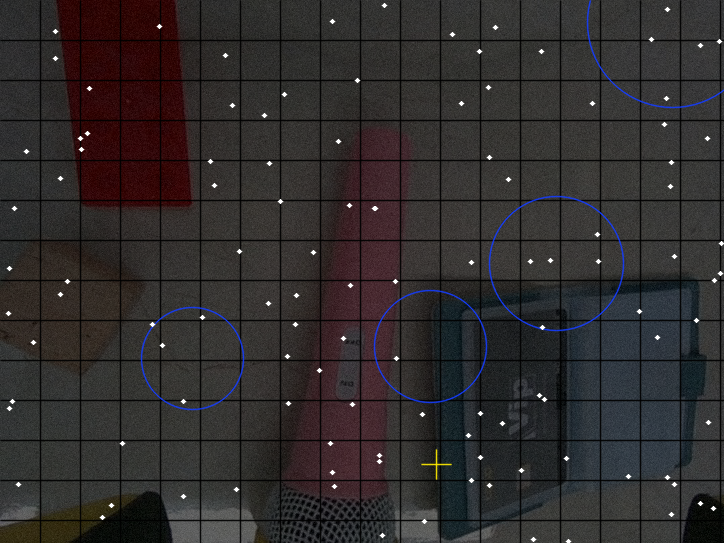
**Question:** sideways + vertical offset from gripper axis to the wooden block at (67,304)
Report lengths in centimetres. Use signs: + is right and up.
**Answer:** -10.3, 1.1

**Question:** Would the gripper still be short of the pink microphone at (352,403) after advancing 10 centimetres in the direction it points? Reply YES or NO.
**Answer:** NO

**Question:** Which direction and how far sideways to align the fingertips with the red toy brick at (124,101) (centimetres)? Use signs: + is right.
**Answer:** -9.1

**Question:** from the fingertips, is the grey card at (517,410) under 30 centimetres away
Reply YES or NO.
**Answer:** YES

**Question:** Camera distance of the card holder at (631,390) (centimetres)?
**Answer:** 25.8

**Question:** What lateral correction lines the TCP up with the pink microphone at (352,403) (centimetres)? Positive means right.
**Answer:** -2.5

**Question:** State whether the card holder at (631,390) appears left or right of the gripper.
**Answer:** right

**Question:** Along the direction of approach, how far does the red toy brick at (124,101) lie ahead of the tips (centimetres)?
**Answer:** 10.4

